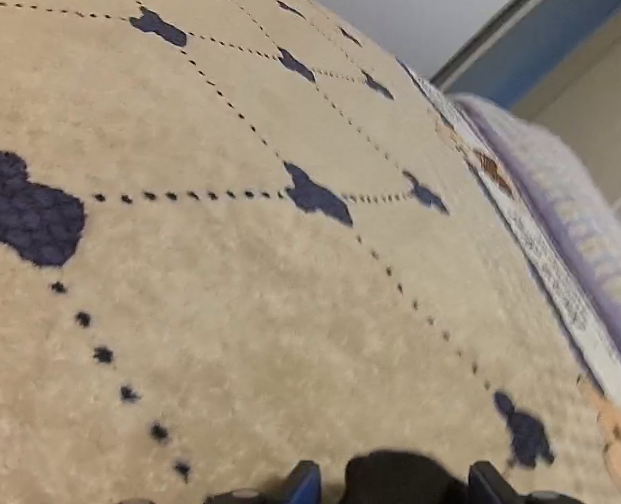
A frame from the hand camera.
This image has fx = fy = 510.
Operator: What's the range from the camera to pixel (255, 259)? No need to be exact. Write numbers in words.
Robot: Two hundred forty-three millimetres.
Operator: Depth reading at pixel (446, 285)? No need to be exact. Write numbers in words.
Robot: Three hundred seventy millimetres.
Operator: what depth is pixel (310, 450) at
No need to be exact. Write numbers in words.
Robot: One hundred seventy-five millimetres.
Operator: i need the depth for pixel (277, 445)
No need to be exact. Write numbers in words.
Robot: One hundred sixty-seven millimetres.
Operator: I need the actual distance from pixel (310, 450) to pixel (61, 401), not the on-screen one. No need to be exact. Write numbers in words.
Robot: Ninety-two millimetres.
